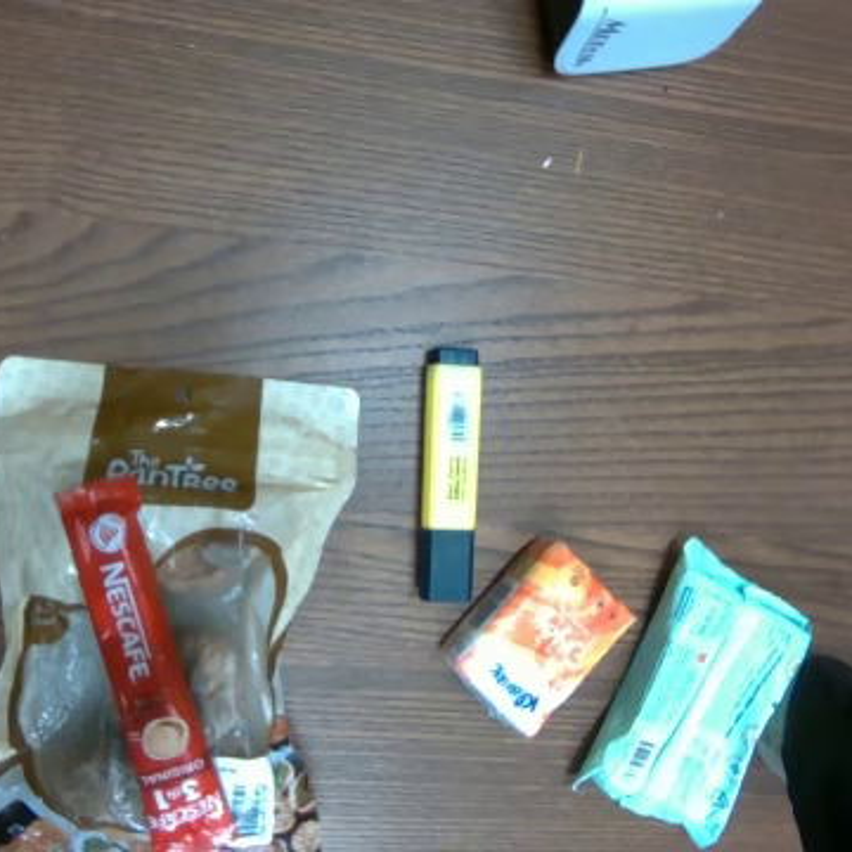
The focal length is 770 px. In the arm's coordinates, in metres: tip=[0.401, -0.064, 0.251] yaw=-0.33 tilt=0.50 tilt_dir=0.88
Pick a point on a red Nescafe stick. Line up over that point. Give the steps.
Red Nescafe stick: at (140, 687)
Where the gripper would land: (256, 511)
Offset right in the picture ~ -0.045 m
Offset up in the picture ~ -0.068 m
Picture right, in the arm's axes = (cos(yaw), sin(yaw)) = (cos(-0.33), sin(-0.33)) = (0.946, -0.324)
Picture up, in the arm's axes = (-sin(yaw), cos(yaw)) = (0.324, 0.946)
Move = offset right * picture right + offset up * picture up = -0.045 * (0.946, -0.324) + (-0.068) * (0.324, 0.946) = (-0.065, -0.050) m
Goal = tip + move = (0.401, -0.064) + (-0.065, -0.050) = (0.336, -0.114) m
Length of the move = sqrt((-0.065)**2 + (-0.050)**2) = 0.082 m
Lined up to begin with (within 0.02 m)? 0.082 >= 0.02, so no
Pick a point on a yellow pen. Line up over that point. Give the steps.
Yellow pen: at (450, 469)
Where the gripper would land: (256, 511)
Offset right in the picture ~ 0.087 m
Offset up in the picture ~ 0.017 m
Picture right, in the arm's axes = (cos(yaw), sin(yaw)) = (cos(-0.33), sin(-0.33)) = (0.946, -0.324)
Picture up, in the arm's axes = (-sin(yaw), cos(yaw)) = (0.324, 0.946)
Move = offset right * picture right + offset up * picture up = 0.087 * (0.946, -0.324) + 0.017 * (0.324, 0.946) = (0.088, -0.012) m
Goal = tip + move = (0.401, -0.064) + (0.088, -0.012) = (0.489, -0.076) m
Length of the move = sqrt(0.088**2 + (-0.012)**2) = 0.089 m
Lined up to begin with (within 0.02 m)? 0.089 >= 0.02, so no
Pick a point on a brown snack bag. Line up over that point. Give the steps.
Brown snack bag: at (176, 590)
Where the gripper would land: (256, 511)
Offset right in the picture ~ -0.033 m
Offset up in the picture ~ -0.033 m
Picture right, in the arm's axes = (cos(yaw), sin(yaw)) = (cos(-0.33), sin(-0.33)) = (0.946, -0.324)
Picture up, in the arm's axes = (-sin(yaw), cos(yaw)) = (0.324, 0.946)
Move = offset right * picture right + offset up * picture up = -0.033 * (0.946, -0.324) + (-0.033) * (0.324, 0.946) = (-0.042, -0.021) m
Goal = tip + move = (0.401, -0.064) + (-0.042, -0.021) = (0.359, -0.085) m
Length of the move = sqrt((-0.042)**2 + (-0.021)**2) = 0.047 m
Lined up to begin with (within 0.02 m)? 0.047 >= 0.02, so no
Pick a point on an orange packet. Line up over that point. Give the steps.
Orange packet: at (540, 633)
Where the gripper would land: (256, 511)
Offset right in the picture ~ 0.127 m
Offset up in the picture ~ -0.056 m
Picture right, in the arm's axes = (cos(yaw), sin(yaw)) = (cos(-0.33), sin(-0.33)) = (0.946, -0.324)
Picture up, in the arm's axes = (-sin(yaw), cos(yaw)) = (0.324, 0.946)
Move = offset right * picture right + offset up * picture up = 0.127 * (0.946, -0.324) + (-0.056) * (0.324, 0.946) = (0.102, -0.094) m
Goal = tip + move = (0.401, -0.064) + (0.102, -0.094) = (0.503, -0.158) m
Length of the move = sqrt(0.102**2 + (-0.094)**2) = 0.139 m
Lined up to begin with (within 0.02 m)? 0.139 >= 0.02, so no
